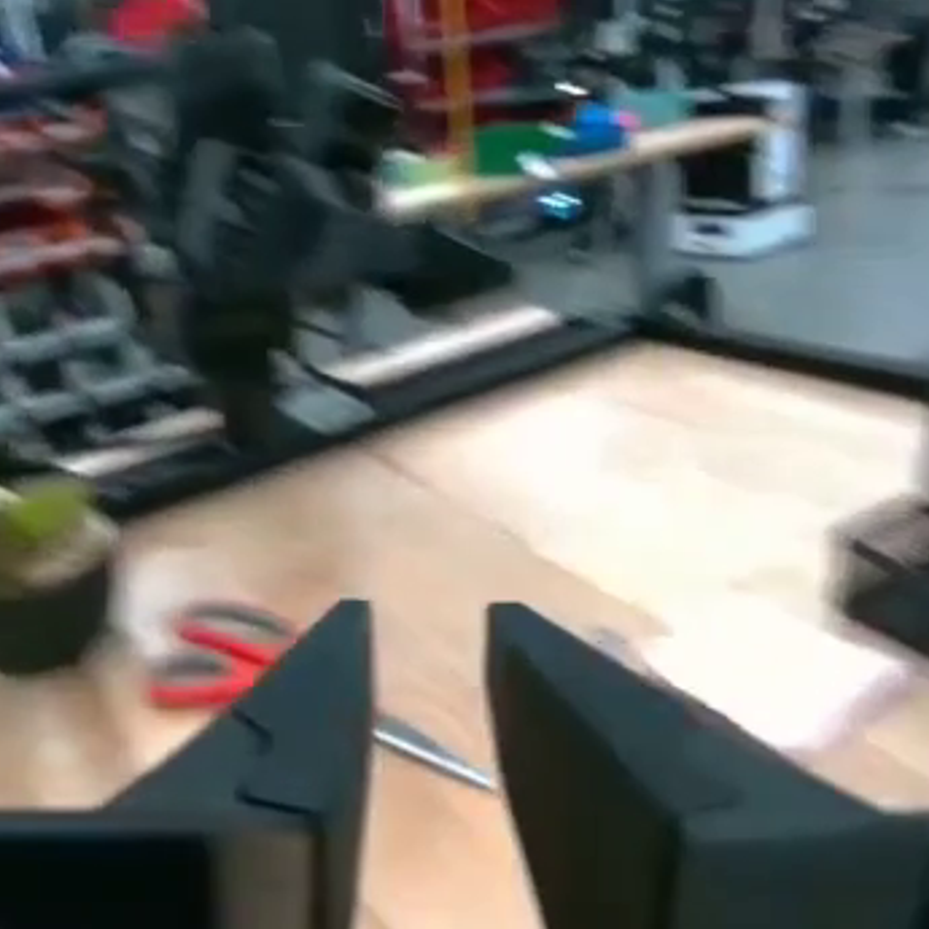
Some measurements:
<question>During a left-to-right gripper sweep in the camera's view, is the scissors near (x=219, y=655) reached after or before the gripper's present spot?</question>
<answer>before</answer>
<question>If this photo were mirrored left to right, would the scissors near (x=219, y=655) end up on the right half?</question>
<answer>yes</answer>
